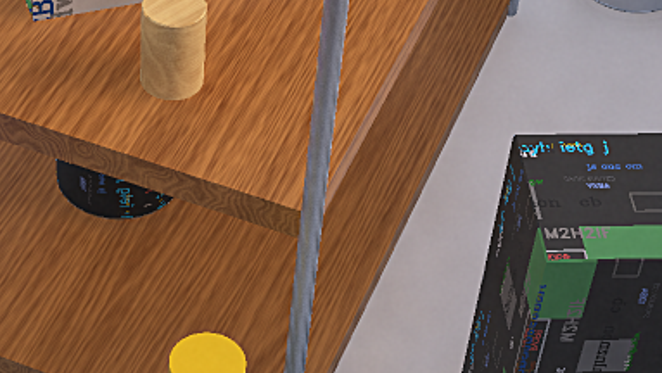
est. distance the box at (588, 330) to the spot at (87, 282): 0.28 m
distance between the spot at (417, 142) and the spot at (503, 334): 0.24 m
distance from camera to the spot at (417, 142): 0.98 m
the spot at (254, 351) or the box at (588, 330) nearer camera: the box at (588, 330)
more remote of the spot at (448, 47) and the spot at (87, 282): the spot at (448, 47)
straight-line distance the spot at (254, 351) to the spot at (448, 47): 0.26 m
